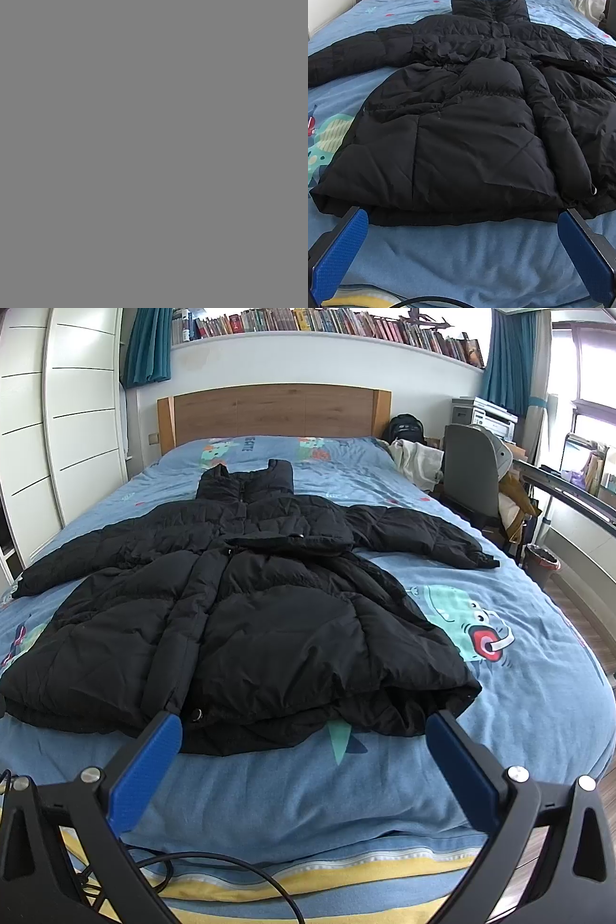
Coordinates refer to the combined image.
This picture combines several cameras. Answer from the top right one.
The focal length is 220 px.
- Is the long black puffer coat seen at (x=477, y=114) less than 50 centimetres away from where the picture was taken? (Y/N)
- Y.
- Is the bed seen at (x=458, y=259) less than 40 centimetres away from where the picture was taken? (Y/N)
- Y.
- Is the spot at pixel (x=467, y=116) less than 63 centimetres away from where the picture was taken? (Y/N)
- Y.
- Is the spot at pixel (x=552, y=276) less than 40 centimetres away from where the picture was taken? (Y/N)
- Y.
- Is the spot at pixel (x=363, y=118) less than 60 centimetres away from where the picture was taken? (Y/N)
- Y.
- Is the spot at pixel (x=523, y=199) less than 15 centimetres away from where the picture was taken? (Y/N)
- N.
